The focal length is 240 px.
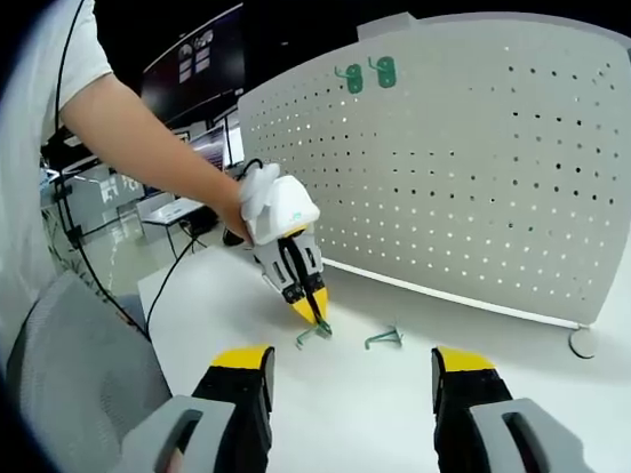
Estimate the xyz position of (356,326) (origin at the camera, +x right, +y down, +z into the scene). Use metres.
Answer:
(0.051, 0.118, 0.299)

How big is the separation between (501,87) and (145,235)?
4553mm

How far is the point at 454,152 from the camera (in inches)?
9.13

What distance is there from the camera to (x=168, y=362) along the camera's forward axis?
0.865ft

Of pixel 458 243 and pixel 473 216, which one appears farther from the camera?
pixel 458 243

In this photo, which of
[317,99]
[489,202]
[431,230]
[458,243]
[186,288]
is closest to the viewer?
[489,202]

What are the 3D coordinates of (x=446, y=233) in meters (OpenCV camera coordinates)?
(0.166, -0.004, 0.276)

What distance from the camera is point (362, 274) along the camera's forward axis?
1.343 ft

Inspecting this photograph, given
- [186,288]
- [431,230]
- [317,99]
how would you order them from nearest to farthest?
1. [431,230]
2. [317,99]
3. [186,288]

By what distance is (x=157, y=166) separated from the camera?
0.224 m

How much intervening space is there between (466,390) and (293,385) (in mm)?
213

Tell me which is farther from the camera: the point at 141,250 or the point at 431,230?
the point at 141,250

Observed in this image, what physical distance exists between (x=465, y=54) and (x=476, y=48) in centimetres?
1.5

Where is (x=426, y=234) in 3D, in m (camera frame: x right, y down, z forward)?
(0.147, -0.002, 0.298)

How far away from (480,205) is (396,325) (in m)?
0.184

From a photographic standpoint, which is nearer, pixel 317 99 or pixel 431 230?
pixel 431 230

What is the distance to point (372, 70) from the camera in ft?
0.850

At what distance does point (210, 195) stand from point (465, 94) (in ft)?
1.063

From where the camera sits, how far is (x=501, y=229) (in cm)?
22.0

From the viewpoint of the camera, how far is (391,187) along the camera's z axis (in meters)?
0.311

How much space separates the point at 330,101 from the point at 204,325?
39.7 cm

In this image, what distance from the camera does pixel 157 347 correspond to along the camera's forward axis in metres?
0.292

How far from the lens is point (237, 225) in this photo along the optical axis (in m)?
0.291
